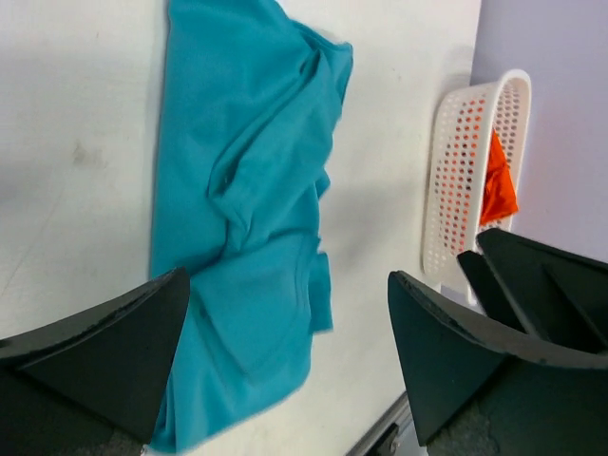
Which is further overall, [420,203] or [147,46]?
[420,203]

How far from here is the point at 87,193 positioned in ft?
0.680

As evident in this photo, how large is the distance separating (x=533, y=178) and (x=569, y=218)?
91mm

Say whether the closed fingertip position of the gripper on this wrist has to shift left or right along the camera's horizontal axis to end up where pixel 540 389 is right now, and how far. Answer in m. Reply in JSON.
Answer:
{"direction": "right", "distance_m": 0.040}

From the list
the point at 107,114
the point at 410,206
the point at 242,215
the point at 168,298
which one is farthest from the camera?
the point at 410,206

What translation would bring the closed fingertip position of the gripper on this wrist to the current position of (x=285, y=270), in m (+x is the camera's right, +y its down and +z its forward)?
(-0.008, 0.013, 0.149)

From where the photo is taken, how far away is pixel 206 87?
0.758 feet

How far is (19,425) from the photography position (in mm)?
62

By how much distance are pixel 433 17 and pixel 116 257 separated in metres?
0.471

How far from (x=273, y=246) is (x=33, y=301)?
0.154m

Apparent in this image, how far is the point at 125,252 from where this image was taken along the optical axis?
0.231 meters

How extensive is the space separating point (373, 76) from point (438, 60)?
17.0 cm

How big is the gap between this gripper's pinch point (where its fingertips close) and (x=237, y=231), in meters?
0.123

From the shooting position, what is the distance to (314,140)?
28.8cm

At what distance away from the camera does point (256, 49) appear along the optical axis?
0.245 metres

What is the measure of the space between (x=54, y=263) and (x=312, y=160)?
18.2cm

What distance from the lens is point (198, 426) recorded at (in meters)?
0.260

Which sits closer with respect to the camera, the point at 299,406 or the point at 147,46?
the point at 147,46

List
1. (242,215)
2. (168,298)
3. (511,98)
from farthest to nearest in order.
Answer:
(511,98)
(242,215)
(168,298)

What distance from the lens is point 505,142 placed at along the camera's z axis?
2.180ft

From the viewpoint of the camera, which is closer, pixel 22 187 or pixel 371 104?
pixel 22 187

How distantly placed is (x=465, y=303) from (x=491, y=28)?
21.03 inches

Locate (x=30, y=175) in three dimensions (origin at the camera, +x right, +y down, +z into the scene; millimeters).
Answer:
(-136, -29, 185)

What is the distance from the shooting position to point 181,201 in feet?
0.783

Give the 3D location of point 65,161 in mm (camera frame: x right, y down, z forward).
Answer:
(-125, -37, 195)

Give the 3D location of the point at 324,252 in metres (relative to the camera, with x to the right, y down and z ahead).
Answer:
(0.024, 0.021, 0.398)

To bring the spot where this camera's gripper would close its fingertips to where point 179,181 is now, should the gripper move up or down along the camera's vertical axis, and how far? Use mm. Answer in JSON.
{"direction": "up", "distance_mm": 49}
